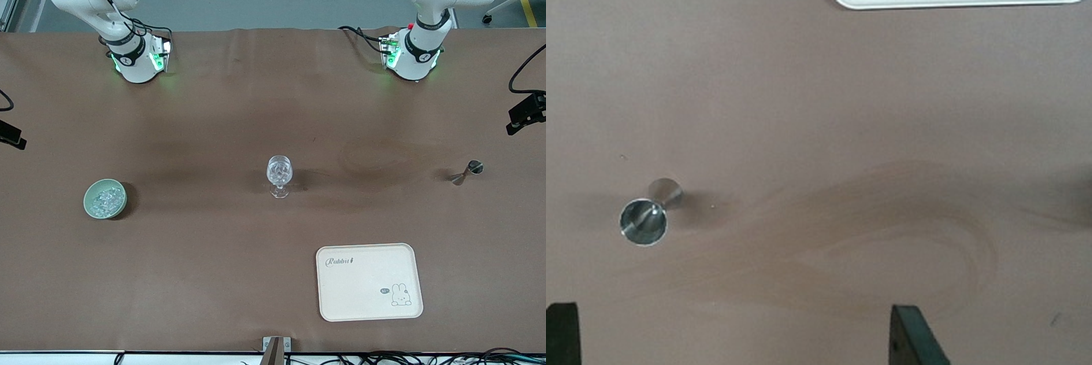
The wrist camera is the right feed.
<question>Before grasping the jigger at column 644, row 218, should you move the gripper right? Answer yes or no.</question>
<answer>No.</answer>
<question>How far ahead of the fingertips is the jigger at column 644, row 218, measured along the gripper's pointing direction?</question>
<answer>363 mm.</answer>
